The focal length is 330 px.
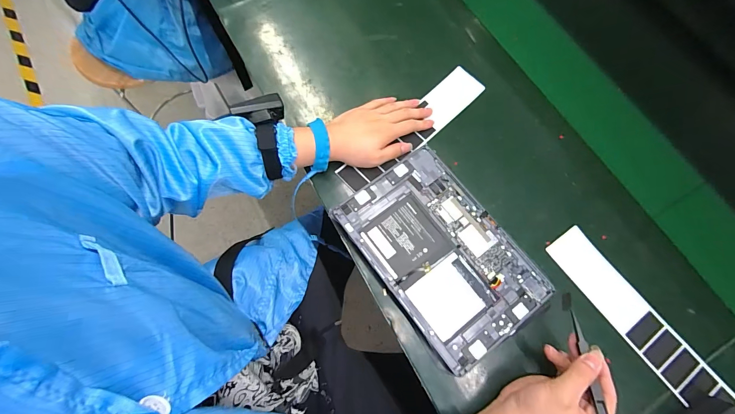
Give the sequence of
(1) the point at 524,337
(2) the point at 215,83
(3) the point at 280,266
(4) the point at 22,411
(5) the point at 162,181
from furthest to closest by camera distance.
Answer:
(2) the point at 215,83 > (3) the point at 280,266 > (1) the point at 524,337 > (5) the point at 162,181 > (4) the point at 22,411

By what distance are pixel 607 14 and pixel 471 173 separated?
1.606ft

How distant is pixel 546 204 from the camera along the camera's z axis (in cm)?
46.5

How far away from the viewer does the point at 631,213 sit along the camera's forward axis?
0.459 m

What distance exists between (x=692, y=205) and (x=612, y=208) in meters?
0.121

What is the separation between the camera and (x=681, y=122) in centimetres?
59.0

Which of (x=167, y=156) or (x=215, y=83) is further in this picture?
(x=215, y=83)

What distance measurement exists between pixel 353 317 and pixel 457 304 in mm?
778

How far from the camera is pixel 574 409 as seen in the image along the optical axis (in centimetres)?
31.6

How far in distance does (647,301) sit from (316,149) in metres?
0.474

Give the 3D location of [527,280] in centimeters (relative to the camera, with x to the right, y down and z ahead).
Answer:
(20.3, 9.3, 41.4)

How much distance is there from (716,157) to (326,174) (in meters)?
0.660

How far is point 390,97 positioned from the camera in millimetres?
503

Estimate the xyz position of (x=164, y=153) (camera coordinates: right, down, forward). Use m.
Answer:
(-0.224, -0.059, 0.361)

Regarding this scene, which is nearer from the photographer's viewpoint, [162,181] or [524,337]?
[162,181]

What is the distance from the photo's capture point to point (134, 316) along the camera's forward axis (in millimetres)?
228

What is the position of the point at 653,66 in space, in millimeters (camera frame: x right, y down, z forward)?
(537, -264, 614)

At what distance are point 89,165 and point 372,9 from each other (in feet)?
1.604

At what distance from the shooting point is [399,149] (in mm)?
474

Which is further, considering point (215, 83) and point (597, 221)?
point (215, 83)

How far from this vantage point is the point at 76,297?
20.2cm

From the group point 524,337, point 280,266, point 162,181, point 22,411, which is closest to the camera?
point 22,411

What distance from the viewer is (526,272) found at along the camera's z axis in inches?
16.44
